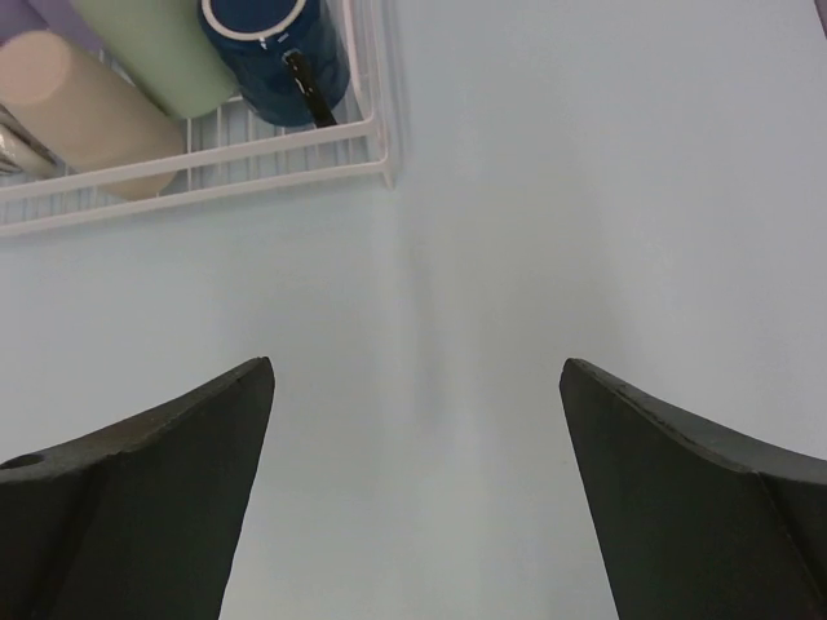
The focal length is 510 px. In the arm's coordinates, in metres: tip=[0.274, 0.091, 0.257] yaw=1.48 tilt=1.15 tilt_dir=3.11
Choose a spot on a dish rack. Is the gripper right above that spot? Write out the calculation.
Dish rack: pixel (237, 155)
Going straight down, the gripper lands at: (461, 414)
Error right in the picture ≈ -0.138 m
Error up in the picture ≈ 0.164 m
Picture right, in the arm's axes = (cos(yaw), sin(yaw)) = (cos(1.48), sin(1.48)) = (0.091, 0.996)
Picture up, in the arm's axes = (-sin(yaw), cos(yaw)) = (-0.996, 0.091)
Move = error right * picture right + error up * picture up = -0.138 * (0.091, 0.996) + 0.164 * (-0.996, 0.091) = (-0.176, -0.123) m
Target = tip + move = (0.274, 0.091) + (-0.176, -0.123) = (0.098, -0.032) m
Length of the move = sqrt((-0.176)^2 + (-0.123)^2) = 0.215 m
Lined up (within 0.02 m)? 0.215 >= 0.02, so no
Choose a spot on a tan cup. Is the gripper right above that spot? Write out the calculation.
Tan cup: pixel (70, 100)
Going straight down, the gripper lands at: (461, 414)
Error right in the picture ≈ -0.223 m
Error up in the picture ≈ 0.180 m
Picture right, in the arm's axes = (cos(yaw), sin(yaw)) = (cos(1.48), sin(1.48)) = (0.091, 0.996)
Picture up, in the arm's axes = (-sin(yaw), cos(yaw)) = (-0.996, 0.091)
Move = error right * picture right + error up * picture up = -0.223 * (0.091, 0.996) + 0.180 * (-0.996, 0.091) = (-0.200, -0.206) m
Target = tip + move = (0.274, 0.091) + (-0.200, -0.206) = (0.074, -0.115) m
Length of the move = sqrt((-0.200)^2 + (-0.206)^2) = 0.287 m
Lined up (within 0.02 m)? 0.287 >= 0.02, so no
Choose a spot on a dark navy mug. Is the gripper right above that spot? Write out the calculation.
Dark navy mug: pixel (282, 48)
Going straight down, the gripper lands at: (461, 414)
Error right in the picture ≈ -0.101 m
Error up in the picture ≈ 0.223 m
Picture right, in the arm's axes = (cos(yaw), sin(yaw)) = (cos(1.48), sin(1.48)) = (0.091, 0.996)
Picture up, in the arm's axes = (-sin(yaw), cos(yaw)) = (-0.996, 0.091)
Move = error right * picture right + error up * picture up = -0.101 * (0.091, 0.996) + 0.223 * (-0.996, 0.091) = (-0.231, -0.080) m
Target = tip + move = (0.274, 0.091) + (-0.231, -0.080) = (0.043, 0.011) m
Length of the move = sqrt((-0.231)^2 + (-0.080)^2) = 0.244 m
Lined up (within 0.02 m)? 0.244 >= 0.02, so no
